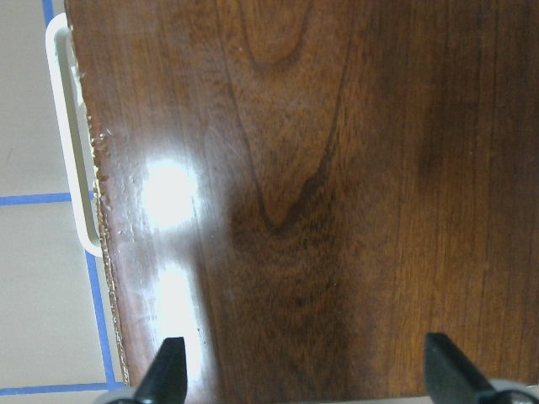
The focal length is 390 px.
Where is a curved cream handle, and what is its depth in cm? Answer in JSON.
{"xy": [56, 35], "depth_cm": 25.5}
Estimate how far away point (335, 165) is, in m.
0.219
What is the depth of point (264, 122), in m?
0.214
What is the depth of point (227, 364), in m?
0.242
